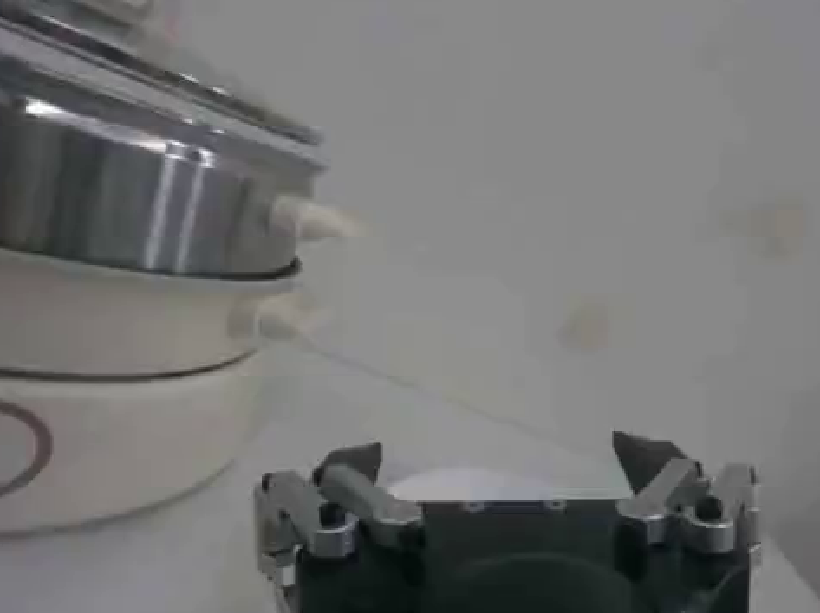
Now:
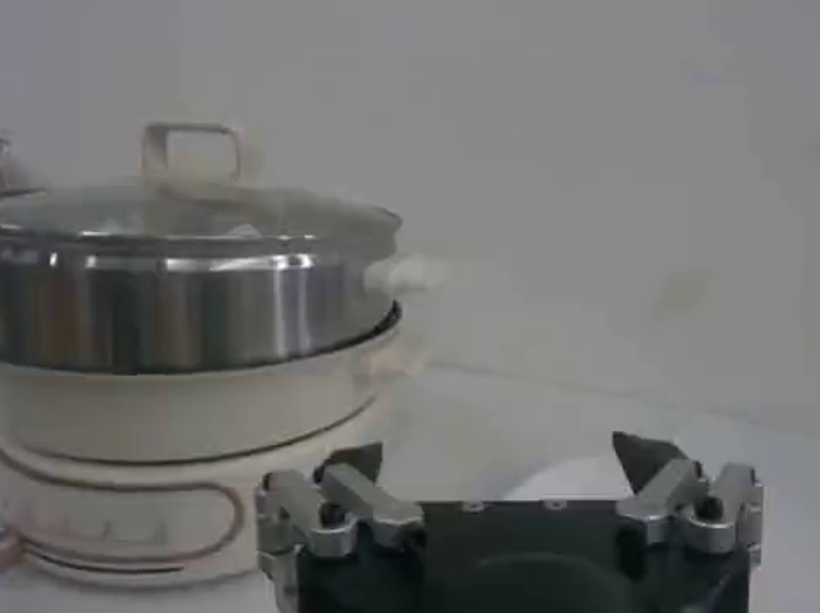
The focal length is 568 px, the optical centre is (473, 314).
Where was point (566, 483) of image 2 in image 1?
[444, 491]
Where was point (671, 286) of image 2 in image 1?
[577, 319]
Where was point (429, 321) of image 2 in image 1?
[322, 307]
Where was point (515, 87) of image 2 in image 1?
[465, 86]
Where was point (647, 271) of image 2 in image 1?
[557, 299]
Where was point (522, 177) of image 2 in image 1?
[453, 178]
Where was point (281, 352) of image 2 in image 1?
[151, 262]
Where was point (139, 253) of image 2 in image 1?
out of view
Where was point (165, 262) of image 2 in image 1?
[25, 101]
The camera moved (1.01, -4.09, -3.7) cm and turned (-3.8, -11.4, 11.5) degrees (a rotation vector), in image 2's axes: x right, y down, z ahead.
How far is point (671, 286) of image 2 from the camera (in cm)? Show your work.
Match in image 1: (577, 319)
Lens distortion: small
Corrected for the turn = (577, 319) rotated by (3.8, 11.4, -11.5) degrees = (695, 247)
Disparity in y = 247 - 286 = -39 px
Pixels from centre = 247 - 314 = -67 px
Depth = (focal length * move down - pixels from centre * move ahead) / disparity = (568 * (-4.09) - (-67) * (-3.7)) / (-39) = (-2323.12 - 247.9) / (-39) = -2571.02 / (-39) = 65.9 cm
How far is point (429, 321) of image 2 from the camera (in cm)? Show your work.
Match in image 1: (322, 307)
Lens distortion: small
Corrected for the turn = (322, 307) rotated by (3.8, 11.4, -11.5) degrees = (435, 288)
Disparity in y = 288 - 321 = -33 px
Pixels from centre = 288 - 314 = -26 px
Depth = (focal length * move down - pixels from centre * move ahead) / disparity = (568 * (-4.09) - (-26) * (-3.7)) / (-33) = (-2323.12 - 96.2) / (-33) = -2419.32 / (-33) = 73.3 cm
